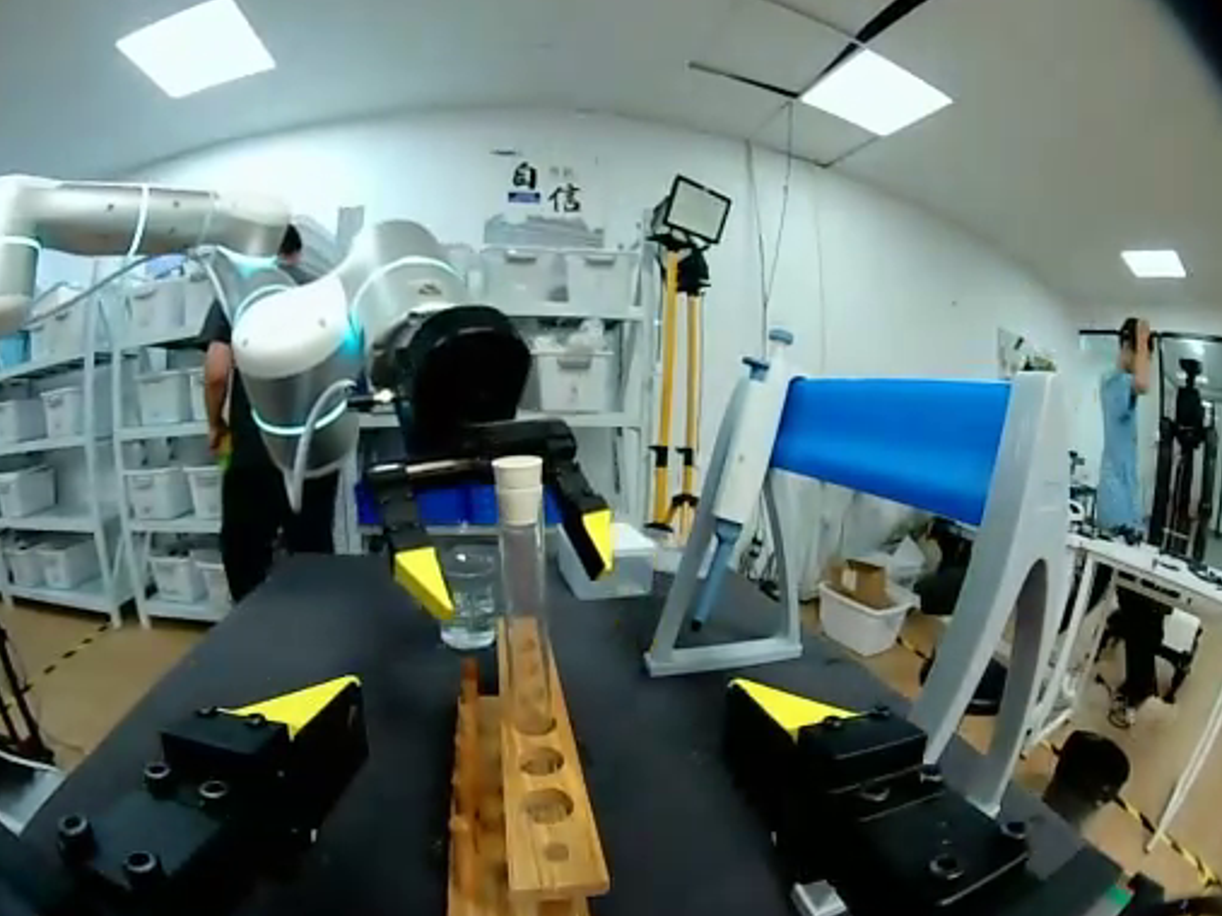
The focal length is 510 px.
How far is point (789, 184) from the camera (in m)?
2.32
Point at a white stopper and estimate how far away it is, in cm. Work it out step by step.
Position in the image: (519, 473)
Edge pixels: (517, 456), (517, 524)
Size in pixels = 524 - 456 = 68 px
Real size ≈ 2.8 cm
Distance from the camera = focal length * real size / size in pixels = 510 * 2.8 / 68 = 21.0 cm
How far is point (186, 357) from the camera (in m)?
2.08
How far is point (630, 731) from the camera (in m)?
0.36
